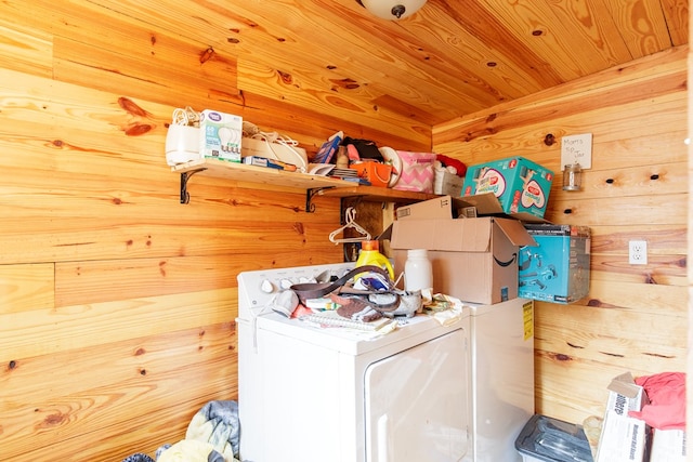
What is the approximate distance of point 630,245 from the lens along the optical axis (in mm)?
1614

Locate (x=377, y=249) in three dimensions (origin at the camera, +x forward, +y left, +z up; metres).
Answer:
(1.53, -0.13, -0.08)

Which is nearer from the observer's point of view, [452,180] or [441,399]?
[441,399]

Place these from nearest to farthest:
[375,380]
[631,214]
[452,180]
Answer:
[375,380] → [631,214] → [452,180]

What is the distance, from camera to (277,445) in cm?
115

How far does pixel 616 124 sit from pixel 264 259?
69.3 inches

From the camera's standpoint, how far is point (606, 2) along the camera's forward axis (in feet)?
3.96

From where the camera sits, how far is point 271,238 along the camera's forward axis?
160 cm

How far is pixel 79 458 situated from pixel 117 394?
0.20 meters

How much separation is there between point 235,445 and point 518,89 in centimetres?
213

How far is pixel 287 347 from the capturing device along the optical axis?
112 cm

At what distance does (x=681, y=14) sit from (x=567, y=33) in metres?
0.35

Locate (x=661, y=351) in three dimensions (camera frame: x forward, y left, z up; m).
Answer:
(1.54, -1.36, -0.52)

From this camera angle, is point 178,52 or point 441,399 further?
point 178,52

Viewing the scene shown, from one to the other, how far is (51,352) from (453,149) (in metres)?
2.20

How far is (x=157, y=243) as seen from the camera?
1.30m

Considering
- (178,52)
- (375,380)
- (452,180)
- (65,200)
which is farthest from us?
(452,180)

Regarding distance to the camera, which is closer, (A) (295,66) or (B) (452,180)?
(A) (295,66)

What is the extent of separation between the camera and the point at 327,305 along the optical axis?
1243 mm

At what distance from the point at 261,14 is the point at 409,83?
828 mm

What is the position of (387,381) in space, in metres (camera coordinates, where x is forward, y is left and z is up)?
(0.97, -0.11, -0.41)

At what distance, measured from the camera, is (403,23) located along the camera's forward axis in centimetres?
132

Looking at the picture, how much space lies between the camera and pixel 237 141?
1.27 metres
